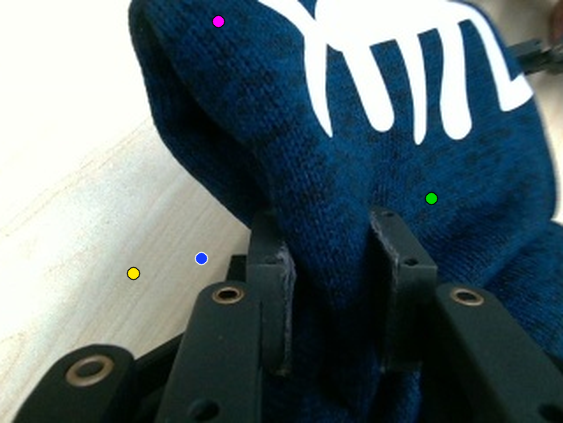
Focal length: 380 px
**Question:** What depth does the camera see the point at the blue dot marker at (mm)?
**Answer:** 176

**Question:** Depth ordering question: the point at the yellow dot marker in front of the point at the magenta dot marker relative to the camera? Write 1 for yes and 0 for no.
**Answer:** 0

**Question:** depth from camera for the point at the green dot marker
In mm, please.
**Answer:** 140

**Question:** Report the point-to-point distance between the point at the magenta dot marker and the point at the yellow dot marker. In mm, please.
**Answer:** 122

